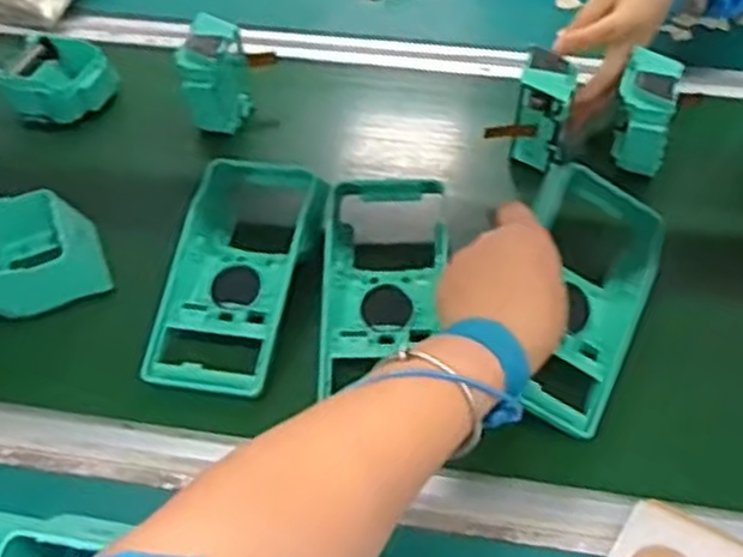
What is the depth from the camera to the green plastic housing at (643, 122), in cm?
67.6
